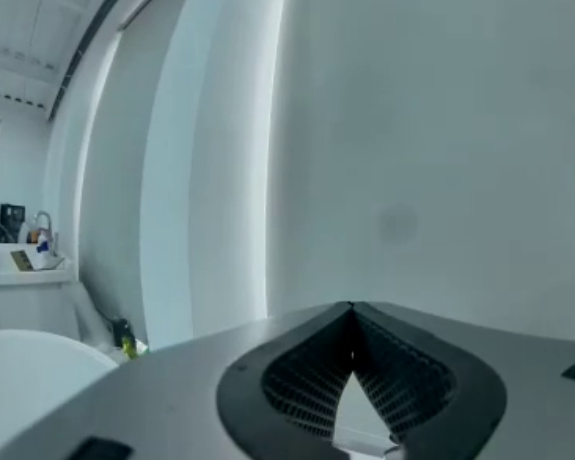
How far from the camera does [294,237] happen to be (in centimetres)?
47.2

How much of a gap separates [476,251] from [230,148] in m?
0.474

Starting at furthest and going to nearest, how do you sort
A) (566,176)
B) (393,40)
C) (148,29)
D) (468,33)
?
(148,29)
(393,40)
(468,33)
(566,176)

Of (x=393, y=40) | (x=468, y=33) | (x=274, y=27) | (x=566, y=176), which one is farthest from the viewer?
(x=274, y=27)

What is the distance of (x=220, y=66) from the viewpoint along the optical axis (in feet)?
1.402

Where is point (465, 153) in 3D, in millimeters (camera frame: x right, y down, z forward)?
(257, -107, 270)

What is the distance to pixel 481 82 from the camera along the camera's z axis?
0.237m

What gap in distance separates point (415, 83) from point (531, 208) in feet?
0.886

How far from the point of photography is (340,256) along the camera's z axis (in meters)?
0.417

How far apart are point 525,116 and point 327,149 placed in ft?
1.103

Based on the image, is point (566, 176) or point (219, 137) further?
point (219, 137)

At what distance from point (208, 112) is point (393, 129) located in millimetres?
347

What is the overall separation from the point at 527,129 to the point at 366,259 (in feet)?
1.079

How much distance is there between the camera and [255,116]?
49.3 cm

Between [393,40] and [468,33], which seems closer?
[468,33]

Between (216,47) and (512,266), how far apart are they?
0.667 m

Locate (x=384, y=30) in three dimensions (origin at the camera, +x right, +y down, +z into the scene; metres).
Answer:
(0.165, -0.374, 0.323)

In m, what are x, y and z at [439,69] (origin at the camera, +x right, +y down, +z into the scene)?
(0.236, -0.258, 0.275)

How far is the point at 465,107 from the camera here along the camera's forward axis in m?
0.259

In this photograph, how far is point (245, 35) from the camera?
0.449 meters

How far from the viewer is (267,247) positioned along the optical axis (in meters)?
0.516

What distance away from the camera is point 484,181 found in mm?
258

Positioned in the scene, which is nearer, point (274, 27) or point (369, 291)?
point (369, 291)
